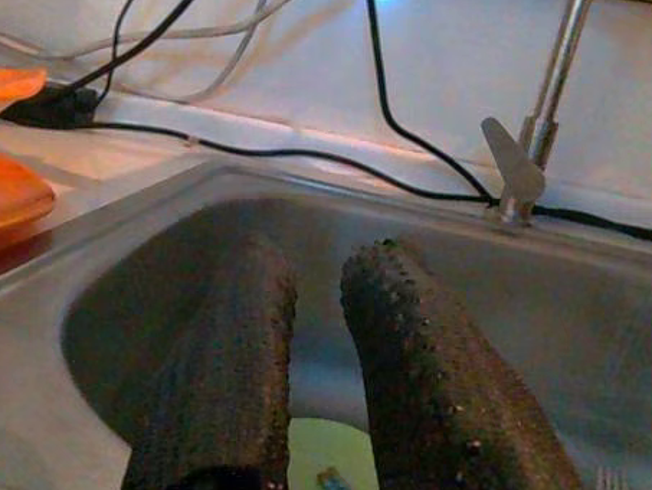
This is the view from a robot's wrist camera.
the surface at x=150, y=241 depth from viewpoint - 0.312 metres
viewer distance to the surface at x=602, y=454 - 0.487 metres
est. distance the surface at x=602, y=454 to the surface at x=418, y=160 - 0.286 metres
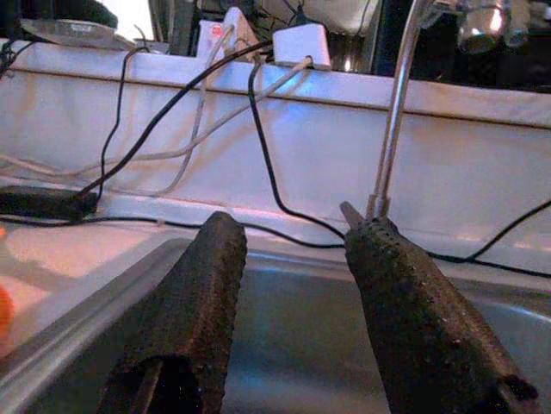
the surface at x=452, y=164 depth from viewpoint - 0.472 metres
viewer distance to the surface at x=374, y=117 - 0.462 metres
est. distance the surface at x=125, y=292 to the surface at x=452, y=164 - 0.435 metres
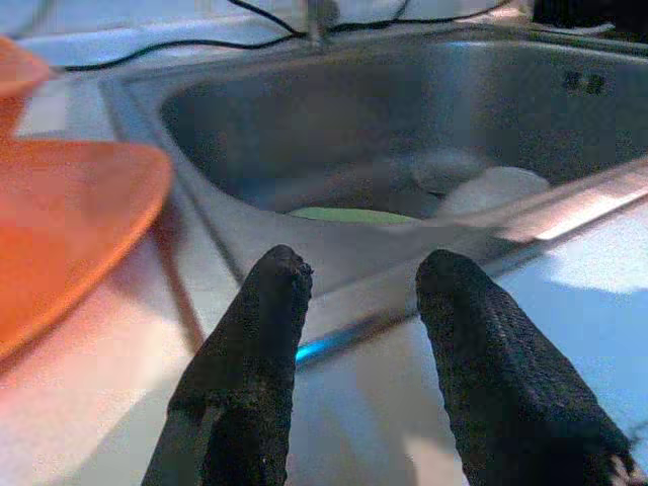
the surface at x=567, y=248 depth from viewpoint - 0.164 metres
viewer distance to the surface at x=403, y=326 - 0.133 metres
est. distance the surface at x=551, y=235 to the surface at x=567, y=248 - 0.008 metres
